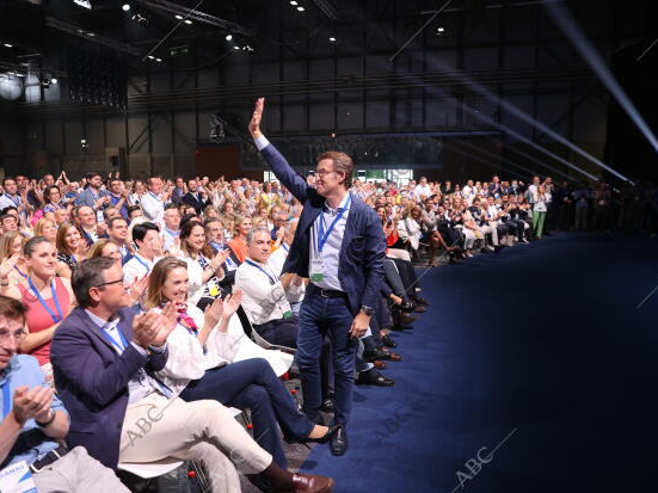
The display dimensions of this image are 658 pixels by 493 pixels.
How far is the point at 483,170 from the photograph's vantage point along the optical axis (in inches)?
622

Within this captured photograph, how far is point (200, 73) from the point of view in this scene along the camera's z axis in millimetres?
18625

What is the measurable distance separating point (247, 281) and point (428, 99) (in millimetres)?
14516

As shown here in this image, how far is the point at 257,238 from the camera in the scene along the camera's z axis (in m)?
3.22

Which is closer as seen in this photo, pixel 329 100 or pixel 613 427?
pixel 613 427

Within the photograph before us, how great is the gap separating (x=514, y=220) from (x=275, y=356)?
377 inches

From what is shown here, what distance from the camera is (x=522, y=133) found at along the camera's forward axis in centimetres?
1541

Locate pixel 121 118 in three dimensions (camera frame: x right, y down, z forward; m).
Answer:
(-8.66, -5.32, 19.84)

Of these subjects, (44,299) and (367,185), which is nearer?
(44,299)

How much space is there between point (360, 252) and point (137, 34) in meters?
17.9

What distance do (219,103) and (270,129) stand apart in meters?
2.34

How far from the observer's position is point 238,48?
1647 cm

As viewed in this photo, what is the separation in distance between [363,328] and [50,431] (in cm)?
153

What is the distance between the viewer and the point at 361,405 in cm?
338

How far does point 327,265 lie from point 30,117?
23043 millimetres

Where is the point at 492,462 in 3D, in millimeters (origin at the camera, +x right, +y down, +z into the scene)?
(912, 1206, 2670)

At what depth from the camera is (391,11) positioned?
52.6ft

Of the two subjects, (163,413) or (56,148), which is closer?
(163,413)

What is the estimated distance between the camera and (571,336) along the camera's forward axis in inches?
186

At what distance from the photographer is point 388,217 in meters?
7.35

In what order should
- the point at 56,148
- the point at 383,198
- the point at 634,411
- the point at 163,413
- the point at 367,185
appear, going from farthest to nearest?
1. the point at 56,148
2. the point at 367,185
3. the point at 383,198
4. the point at 634,411
5. the point at 163,413

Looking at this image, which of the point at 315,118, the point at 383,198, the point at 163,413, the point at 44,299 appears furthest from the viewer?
the point at 315,118

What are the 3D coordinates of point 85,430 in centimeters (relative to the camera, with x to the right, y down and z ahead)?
(-92, 69, 179)
